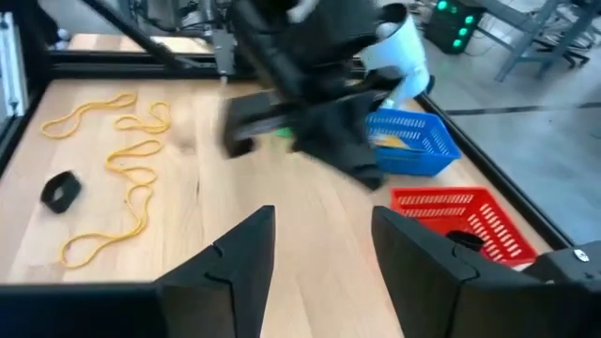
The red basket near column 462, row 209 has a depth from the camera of forty-four centimetres.
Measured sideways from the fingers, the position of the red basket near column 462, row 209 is twenty-three centimetres to the right.
